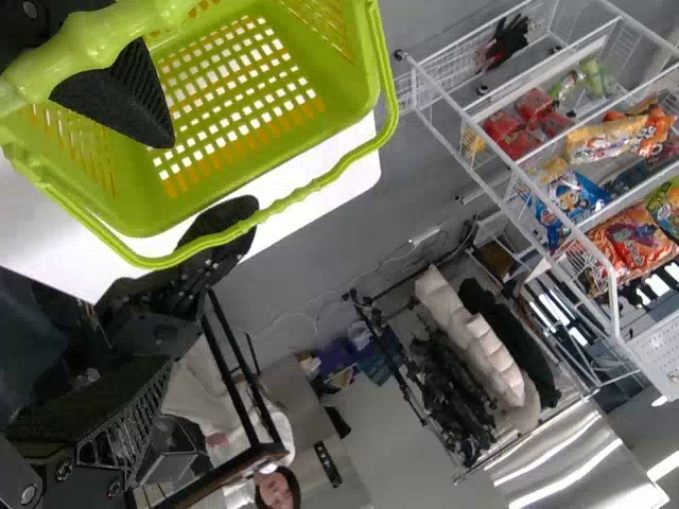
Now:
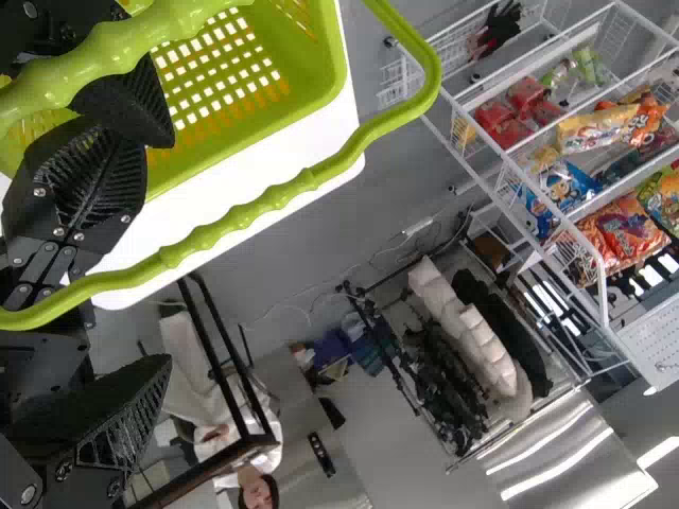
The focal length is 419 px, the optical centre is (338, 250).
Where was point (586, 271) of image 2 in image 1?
[596, 281]
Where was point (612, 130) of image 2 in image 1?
[621, 141]
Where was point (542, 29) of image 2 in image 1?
[549, 41]
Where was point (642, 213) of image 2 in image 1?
[652, 223]
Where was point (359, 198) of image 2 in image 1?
[367, 208]
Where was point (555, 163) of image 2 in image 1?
[564, 174]
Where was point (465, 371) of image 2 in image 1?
[472, 381]
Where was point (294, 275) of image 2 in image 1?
[302, 283]
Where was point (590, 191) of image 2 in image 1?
[599, 201]
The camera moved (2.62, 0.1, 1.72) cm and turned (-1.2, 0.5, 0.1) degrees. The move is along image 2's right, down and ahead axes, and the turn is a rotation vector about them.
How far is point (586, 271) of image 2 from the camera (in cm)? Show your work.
Match in image 1: (596, 281)
Lens distortion: small
Corrected for the turn = (596, 281) rotated by (1.2, -0.5, -0.1) degrees = (591, 272)
Disparity in x = 591 − 586 = 5 px, too small to triangulate
Depth by eye ≈ 132.8 cm
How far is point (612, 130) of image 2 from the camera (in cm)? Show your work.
Match in image 1: (621, 141)
Lens distortion: small
Corrected for the turn = (621, 141) rotated by (1.2, -0.5, -0.1) degrees = (617, 132)
Disparity in x = 617 − 612 = 5 px, too small to triangulate
Depth by eye ≈ 135.6 cm
